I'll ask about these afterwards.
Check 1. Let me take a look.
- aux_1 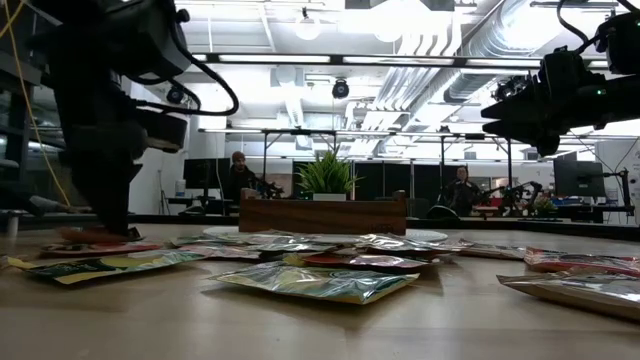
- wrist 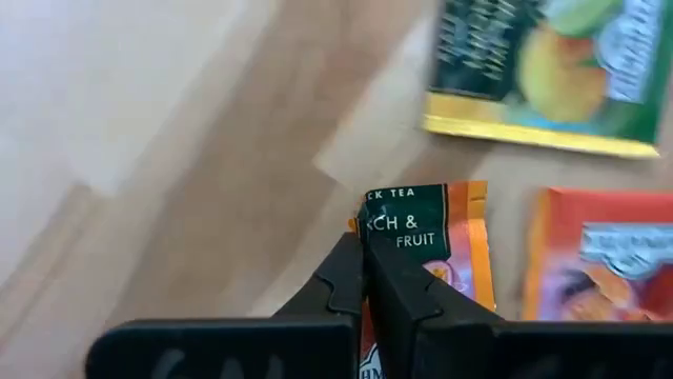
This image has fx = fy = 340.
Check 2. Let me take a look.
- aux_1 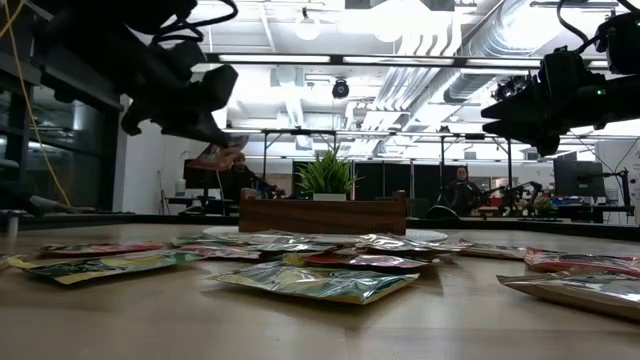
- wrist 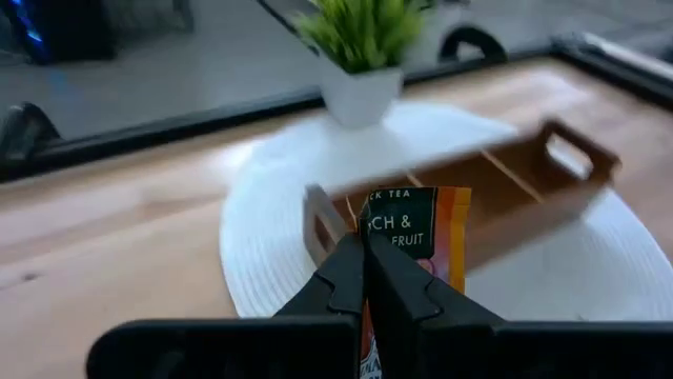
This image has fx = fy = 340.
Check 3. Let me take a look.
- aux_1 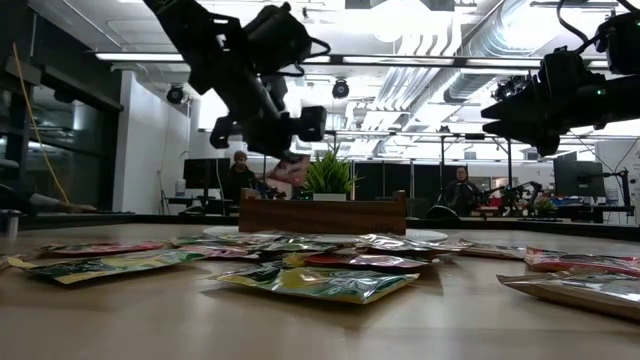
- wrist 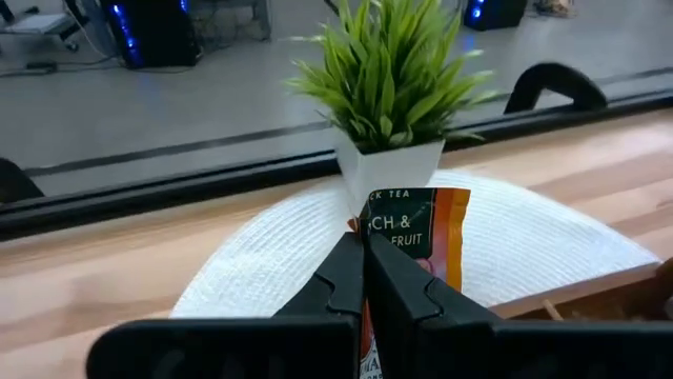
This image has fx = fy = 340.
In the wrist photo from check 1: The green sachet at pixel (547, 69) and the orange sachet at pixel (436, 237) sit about 5.5 cm from each other.
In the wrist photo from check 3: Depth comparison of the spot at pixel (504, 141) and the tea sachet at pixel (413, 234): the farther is the spot at pixel (504, 141).
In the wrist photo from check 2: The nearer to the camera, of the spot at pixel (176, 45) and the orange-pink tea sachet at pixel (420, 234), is the orange-pink tea sachet at pixel (420, 234).
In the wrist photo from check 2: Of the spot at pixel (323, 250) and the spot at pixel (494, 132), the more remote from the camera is the spot at pixel (494, 132).
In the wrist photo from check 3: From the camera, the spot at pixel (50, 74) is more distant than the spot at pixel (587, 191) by 205.7 cm.
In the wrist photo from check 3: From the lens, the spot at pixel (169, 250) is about 25.5 cm away.
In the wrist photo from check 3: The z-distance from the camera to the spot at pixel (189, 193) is 29.1 cm.
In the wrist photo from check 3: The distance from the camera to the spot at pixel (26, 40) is 278.2 cm.
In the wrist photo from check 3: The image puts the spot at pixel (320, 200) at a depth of 29.3 cm.
